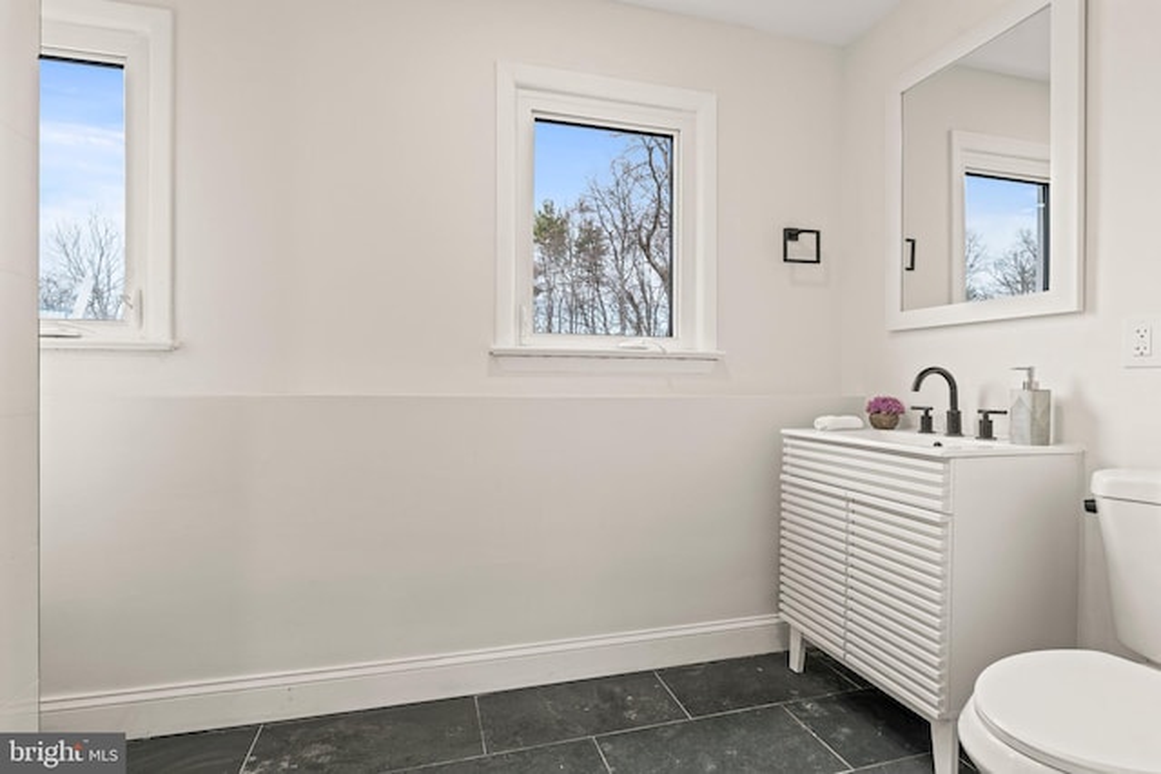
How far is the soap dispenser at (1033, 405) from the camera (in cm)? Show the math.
Edges: (1030, 365), (1030, 445)
True size: about 21.5 cm
Apparent size = 445 - 365 = 80 px
Focal length: about 600 px
Depth = focal length * true size / apparent size = 600 * 21.5 / 80 = 161.2 cm
